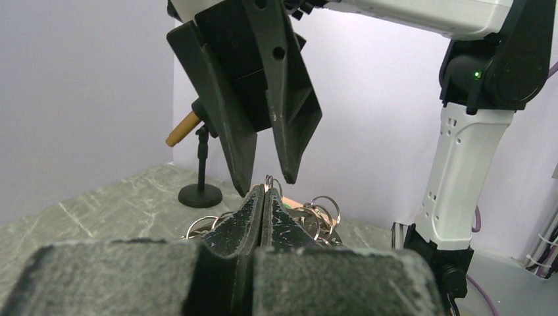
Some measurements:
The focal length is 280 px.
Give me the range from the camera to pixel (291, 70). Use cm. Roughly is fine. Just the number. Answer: 20
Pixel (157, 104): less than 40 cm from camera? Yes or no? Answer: no
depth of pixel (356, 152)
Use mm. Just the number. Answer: 721
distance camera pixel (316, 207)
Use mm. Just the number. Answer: 745
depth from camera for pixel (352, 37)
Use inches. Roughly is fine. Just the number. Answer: 26
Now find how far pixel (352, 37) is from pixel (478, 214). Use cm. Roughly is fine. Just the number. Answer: 50
